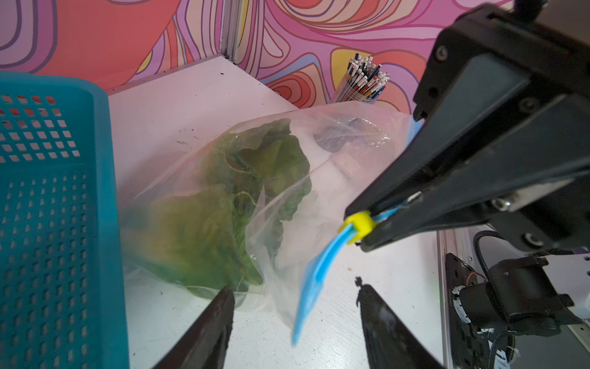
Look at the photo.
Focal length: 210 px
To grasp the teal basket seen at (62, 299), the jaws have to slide left.
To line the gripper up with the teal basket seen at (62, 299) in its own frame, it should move 24.0 cm left and 10.8 cm down.
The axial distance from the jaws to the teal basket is 7.6 cm.
